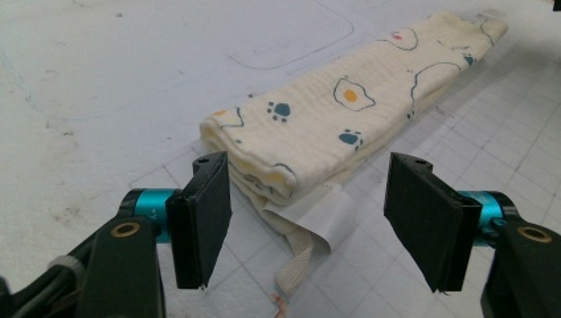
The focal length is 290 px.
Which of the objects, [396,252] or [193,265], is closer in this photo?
[193,265]

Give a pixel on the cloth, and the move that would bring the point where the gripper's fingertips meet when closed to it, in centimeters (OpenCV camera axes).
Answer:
[344,119], offset (2.9, -3.1, 6.0)

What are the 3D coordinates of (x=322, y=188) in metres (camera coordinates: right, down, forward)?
(0.022, 0.016, 0.152)

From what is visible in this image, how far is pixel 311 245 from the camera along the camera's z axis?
137 mm

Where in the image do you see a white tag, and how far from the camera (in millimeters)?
(318, 215), 141 millimeters

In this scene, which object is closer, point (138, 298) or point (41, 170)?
point (138, 298)

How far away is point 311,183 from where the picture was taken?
0.13 metres

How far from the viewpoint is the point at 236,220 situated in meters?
0.15

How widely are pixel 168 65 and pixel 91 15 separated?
0.10 meters

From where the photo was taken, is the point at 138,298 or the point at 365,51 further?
the point at 365,51

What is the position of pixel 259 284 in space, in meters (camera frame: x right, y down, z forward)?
(-0.009, 0.057, 0.130)

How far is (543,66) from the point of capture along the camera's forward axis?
0.965 ft

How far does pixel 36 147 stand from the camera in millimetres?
159

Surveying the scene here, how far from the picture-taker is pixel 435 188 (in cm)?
7.9

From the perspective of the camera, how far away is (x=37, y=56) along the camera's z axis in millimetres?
206

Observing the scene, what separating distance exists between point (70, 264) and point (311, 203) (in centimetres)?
10.3

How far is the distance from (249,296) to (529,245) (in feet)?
0.34

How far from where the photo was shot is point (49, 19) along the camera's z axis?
23.7 cm

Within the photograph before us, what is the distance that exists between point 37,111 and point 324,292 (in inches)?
7.75
